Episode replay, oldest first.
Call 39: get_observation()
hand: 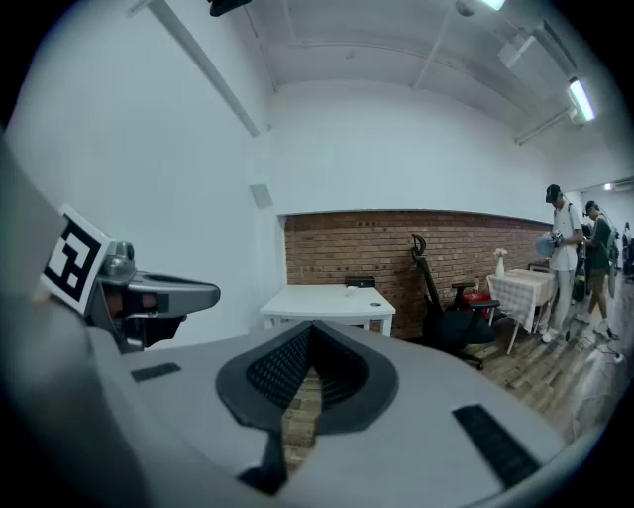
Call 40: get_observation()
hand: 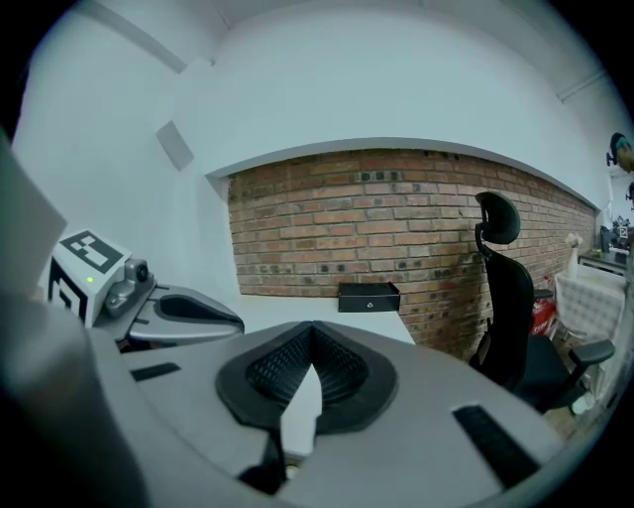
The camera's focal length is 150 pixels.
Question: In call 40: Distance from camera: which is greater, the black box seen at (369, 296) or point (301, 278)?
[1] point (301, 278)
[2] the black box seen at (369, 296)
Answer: 1

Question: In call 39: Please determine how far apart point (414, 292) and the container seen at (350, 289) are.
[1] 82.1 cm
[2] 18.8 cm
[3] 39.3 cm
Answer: 1

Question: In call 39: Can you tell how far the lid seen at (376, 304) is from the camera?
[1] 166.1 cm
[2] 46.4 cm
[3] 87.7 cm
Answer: 3

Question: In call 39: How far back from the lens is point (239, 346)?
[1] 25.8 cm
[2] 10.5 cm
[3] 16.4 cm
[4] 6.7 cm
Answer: 4

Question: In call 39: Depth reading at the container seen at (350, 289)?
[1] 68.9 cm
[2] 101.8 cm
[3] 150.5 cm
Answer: 2

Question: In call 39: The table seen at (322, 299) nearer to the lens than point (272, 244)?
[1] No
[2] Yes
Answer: 2

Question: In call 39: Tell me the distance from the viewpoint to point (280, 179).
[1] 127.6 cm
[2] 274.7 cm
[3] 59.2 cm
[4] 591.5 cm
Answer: 1

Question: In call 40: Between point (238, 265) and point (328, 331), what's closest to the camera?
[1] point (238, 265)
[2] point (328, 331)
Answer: 2

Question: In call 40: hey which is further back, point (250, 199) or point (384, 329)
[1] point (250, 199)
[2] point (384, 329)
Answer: 1

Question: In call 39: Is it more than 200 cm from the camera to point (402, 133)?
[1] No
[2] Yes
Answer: 1

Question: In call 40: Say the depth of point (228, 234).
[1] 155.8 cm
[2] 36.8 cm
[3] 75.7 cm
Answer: 3

